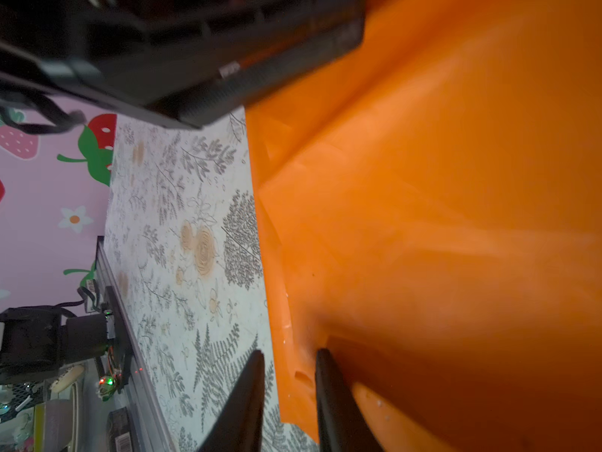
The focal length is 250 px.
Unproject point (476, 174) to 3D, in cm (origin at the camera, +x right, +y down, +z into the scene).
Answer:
(4.2, -1.2, 6.3)

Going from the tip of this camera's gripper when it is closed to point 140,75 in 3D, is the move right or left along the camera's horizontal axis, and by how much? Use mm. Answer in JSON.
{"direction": "left", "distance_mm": 39}

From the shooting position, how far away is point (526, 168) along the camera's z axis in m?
0.057

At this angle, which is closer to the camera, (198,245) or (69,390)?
(198,245)

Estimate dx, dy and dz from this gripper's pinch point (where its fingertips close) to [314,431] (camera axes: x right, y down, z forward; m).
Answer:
(0.011, 0.038, 0.021)

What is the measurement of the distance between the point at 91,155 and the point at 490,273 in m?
0.760

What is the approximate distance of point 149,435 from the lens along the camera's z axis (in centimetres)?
28.3

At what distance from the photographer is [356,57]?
80mm

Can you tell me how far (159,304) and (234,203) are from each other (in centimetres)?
18.5

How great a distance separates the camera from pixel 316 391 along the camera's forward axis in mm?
83

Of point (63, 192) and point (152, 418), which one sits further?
point (63, 192)

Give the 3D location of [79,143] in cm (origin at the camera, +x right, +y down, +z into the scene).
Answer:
(-50.6, -17.6, 55.1)

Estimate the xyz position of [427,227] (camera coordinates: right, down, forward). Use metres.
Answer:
(0.034, 0.000, 0.071)

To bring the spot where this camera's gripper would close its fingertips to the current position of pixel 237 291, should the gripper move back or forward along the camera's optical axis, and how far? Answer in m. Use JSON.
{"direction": "forward", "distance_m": 0.077}

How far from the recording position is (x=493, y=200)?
0.201 ft

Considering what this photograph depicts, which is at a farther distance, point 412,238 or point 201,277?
point 201,277

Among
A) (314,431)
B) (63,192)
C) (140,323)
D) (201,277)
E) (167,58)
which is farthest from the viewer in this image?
(63,192)

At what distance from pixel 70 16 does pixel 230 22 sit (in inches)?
1.51

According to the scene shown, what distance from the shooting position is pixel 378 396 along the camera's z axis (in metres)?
0.094

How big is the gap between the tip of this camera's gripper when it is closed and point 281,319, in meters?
0.034

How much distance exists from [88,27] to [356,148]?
0.250ft

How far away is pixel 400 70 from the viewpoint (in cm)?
7.1

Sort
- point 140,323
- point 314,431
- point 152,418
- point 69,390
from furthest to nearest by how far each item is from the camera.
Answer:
point 69,390 → point 140,323 → point 152,418 → point 314,431

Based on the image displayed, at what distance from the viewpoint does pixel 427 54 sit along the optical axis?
0.218 ft

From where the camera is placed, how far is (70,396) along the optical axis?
60.2cm

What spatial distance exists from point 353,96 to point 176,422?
0.295m

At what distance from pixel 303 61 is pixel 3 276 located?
802mm
